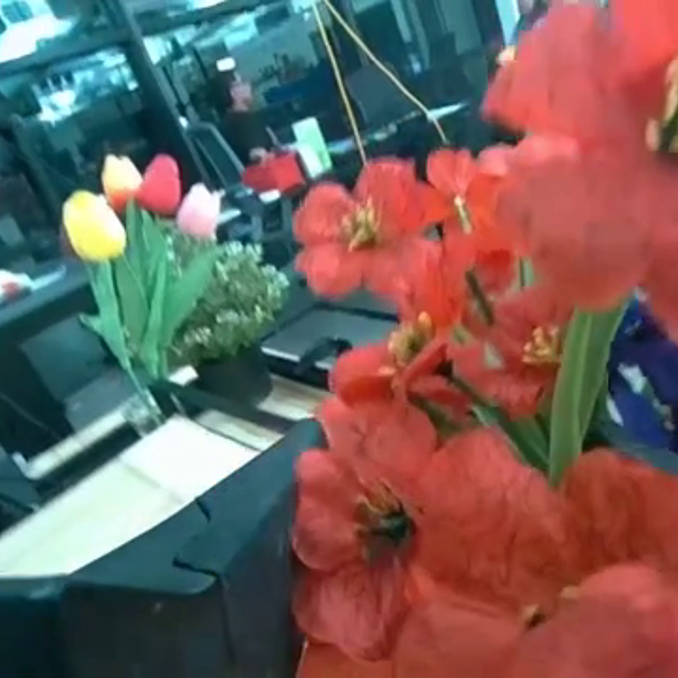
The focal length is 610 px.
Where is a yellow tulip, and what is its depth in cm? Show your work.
Location: (93, 226)
Edges: (75, 193), (108, 258)
Span in pixels = sqrt((108 - 75)^2 + (258 - 193)^2) = 73 px
Real span: about 4.5 cm
Depth = focal length * real span / span in pixels = 610 * 4.5 / 73 = 37.6 cm
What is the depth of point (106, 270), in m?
0.504
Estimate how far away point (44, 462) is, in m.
0.786
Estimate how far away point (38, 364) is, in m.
1.126
